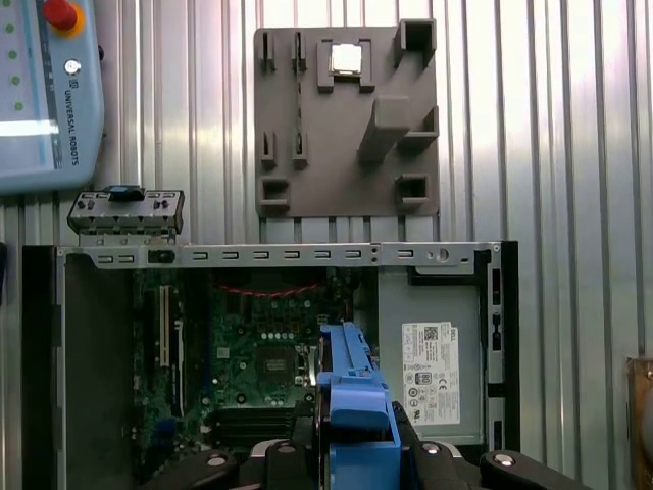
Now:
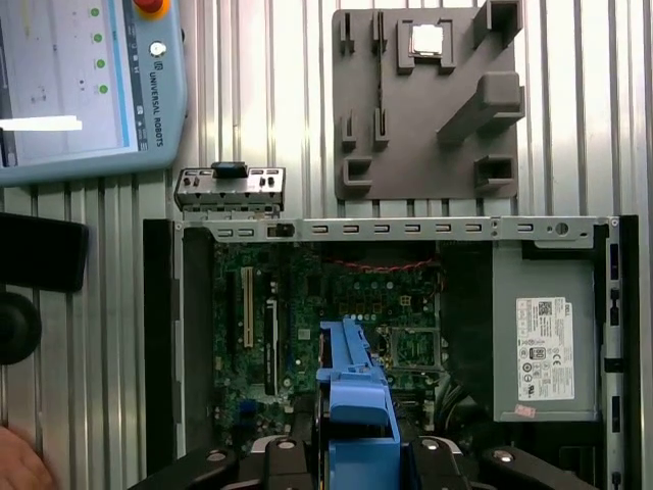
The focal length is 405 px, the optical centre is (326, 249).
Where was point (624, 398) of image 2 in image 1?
[506, 423]
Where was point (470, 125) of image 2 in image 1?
[381, 144]
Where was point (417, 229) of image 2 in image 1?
[297, 255]
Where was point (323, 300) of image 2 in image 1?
[242, 319]
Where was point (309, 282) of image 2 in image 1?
[228, 300]
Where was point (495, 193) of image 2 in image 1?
[415, 211]
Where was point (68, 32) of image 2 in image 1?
out of view
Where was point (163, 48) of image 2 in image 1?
[78, 66]
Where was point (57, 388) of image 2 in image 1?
out of view
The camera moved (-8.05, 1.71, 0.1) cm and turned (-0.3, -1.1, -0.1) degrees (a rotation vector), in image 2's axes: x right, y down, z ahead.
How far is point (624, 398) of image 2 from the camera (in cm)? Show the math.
Same point in image 1: (506, 423)
Lens distortion: small
Without the rotation = (506, 423) rotated by (0.3, 1.1, 0.1) degrees = (515, 422)
Shift in x = 515 - 624 = -109 px
Pixels from centre = 515 - 326 = 189 px
Depth = (focal length * move right - pixels from centre * move ahead) / shift = (405 * (-8.05) - 189 * 0.1) / (-109) = (-3260.25 - 18.9) / (-109) = -3279.15 / (-109) = 30.1 cm
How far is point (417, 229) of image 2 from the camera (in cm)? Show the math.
Same point in image 1: (297, 255)
Lens distortion: small
Without the rotation = (297, 255) rotated by (0.3, 1.1, 0.1) degrees = (305, 253)
Shift in x = 305 - 417 = -112 px
Pixels from centre = 305 - 326 = -21 px
Depth = (focal length * move right - pixels from centre * move ahead) / shift = (405 * (-8.05) - (-21) * 0.1) / (-112) = (-3260.25 - (-2.1)) / (-112) = -3258.15 / (-112) = 29.1 cm
